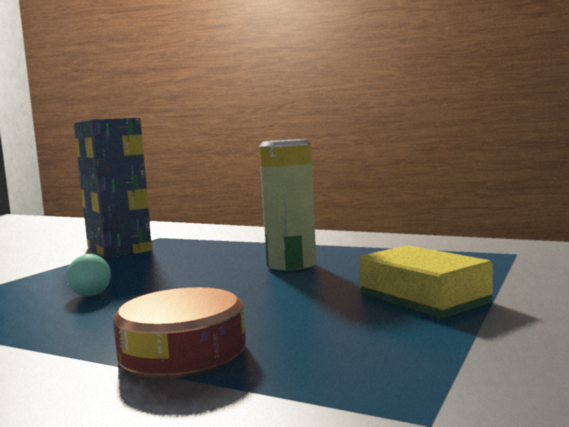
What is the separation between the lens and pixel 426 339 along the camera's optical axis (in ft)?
1.268

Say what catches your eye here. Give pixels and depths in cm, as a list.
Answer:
- box [113,186]: 70.7 cm
- ball [88,275]: 52.3 cm
- sponge [427,280]: 43.1 cm
- can [288,205]: 57.2 cm

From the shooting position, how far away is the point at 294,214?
574 mm

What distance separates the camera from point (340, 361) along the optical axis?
0.358 meters

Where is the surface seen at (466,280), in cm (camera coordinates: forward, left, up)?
(43.4, -13.8, -5.1)

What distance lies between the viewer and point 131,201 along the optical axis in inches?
28.37

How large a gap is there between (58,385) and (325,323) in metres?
0.188

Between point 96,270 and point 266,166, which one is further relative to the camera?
point 266,166

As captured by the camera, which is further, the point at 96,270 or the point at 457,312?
the point at 96,270

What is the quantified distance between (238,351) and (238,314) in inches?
0.94

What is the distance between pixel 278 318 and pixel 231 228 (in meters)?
0.442

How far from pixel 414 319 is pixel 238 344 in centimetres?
14.0

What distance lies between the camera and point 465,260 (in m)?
0.455

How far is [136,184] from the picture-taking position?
0.722 m

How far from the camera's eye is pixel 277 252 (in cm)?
58.4

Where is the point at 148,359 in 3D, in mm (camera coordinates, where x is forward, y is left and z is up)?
(344, 82, -88)

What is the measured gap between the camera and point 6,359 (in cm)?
39.6

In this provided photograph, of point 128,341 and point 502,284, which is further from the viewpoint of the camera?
point 502,284
